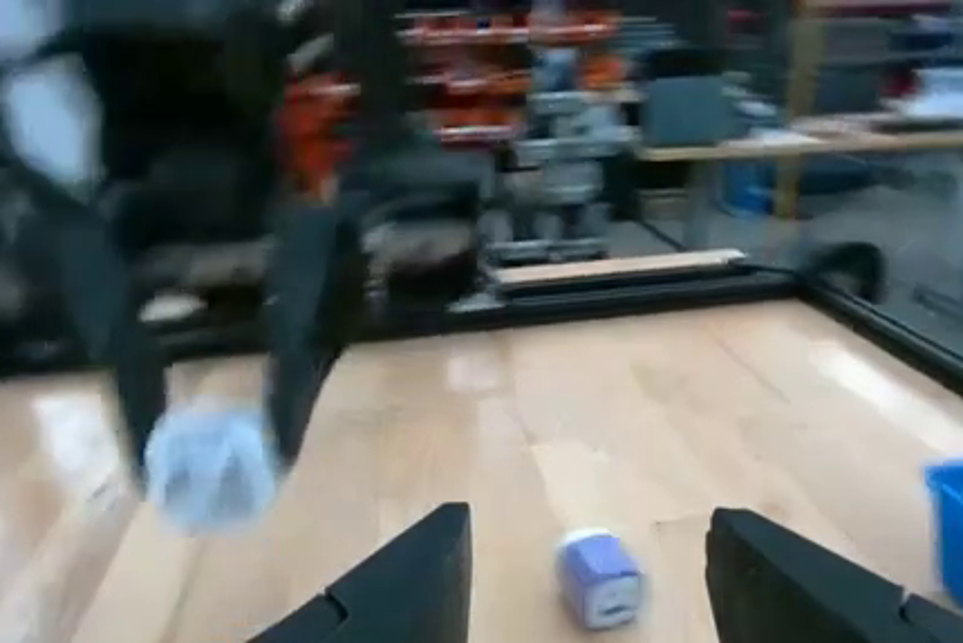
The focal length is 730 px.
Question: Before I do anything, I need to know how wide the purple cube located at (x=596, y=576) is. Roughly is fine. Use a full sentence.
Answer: To fit around the purple cube located at (x=596, y=576), the fingers should spread 4 cm.

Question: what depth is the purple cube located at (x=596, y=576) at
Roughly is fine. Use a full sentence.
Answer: The distance from the camera to the purple cube located at (x=596, y=576) is 31 cm.

